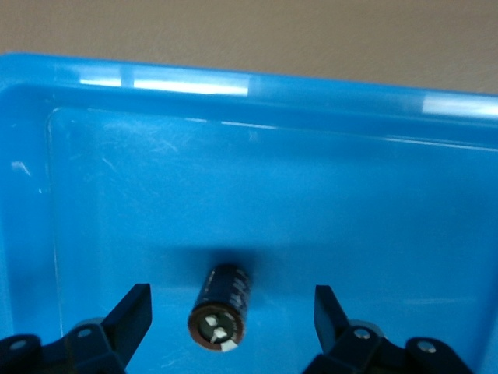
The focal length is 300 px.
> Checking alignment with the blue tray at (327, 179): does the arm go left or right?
right
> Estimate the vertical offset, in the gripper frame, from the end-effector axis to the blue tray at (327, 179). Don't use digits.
up by seven centimetres
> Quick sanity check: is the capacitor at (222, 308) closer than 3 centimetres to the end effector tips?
yes
